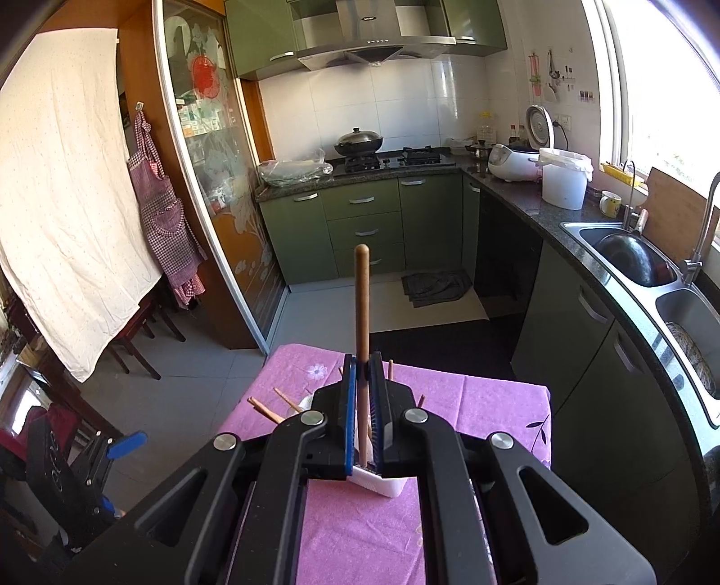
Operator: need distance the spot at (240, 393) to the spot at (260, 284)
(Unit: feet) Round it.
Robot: 2
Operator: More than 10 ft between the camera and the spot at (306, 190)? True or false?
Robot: false
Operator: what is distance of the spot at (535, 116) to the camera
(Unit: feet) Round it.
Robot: 3
